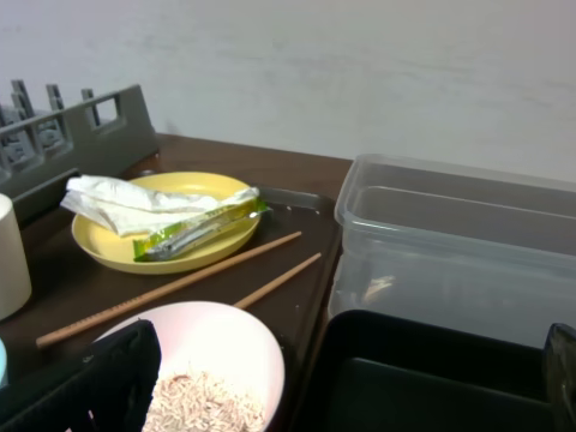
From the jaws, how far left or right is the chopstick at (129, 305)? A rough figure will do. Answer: Left: 18 centimetres.
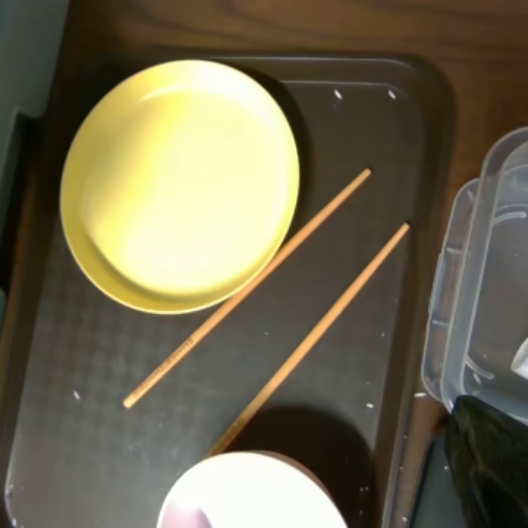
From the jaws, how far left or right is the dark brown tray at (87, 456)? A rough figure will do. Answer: Left: 9 centimetres.
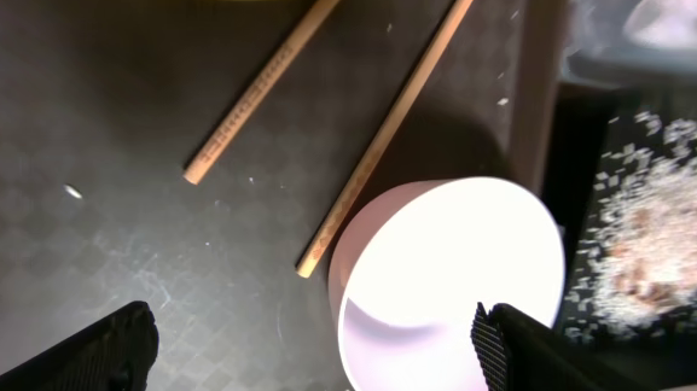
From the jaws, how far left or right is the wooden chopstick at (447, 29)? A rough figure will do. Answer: Right: 7 centimetres.
